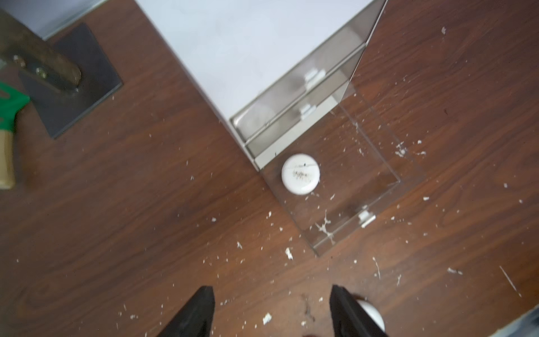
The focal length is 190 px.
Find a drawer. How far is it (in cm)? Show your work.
Position in the image: (311, 70)
Edges: (237, 132), (378, 15)
Size in pixels = √((378 − 237)² + (132 − 15)²) = 183 px
Real size ≈ 14.7 cm
Distance = focal length × real size / size in pixels = 190 × 14.7 / 183 = 15.3 cm
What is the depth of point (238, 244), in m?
0.262
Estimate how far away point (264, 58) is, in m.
0.134
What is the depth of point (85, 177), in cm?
29.4
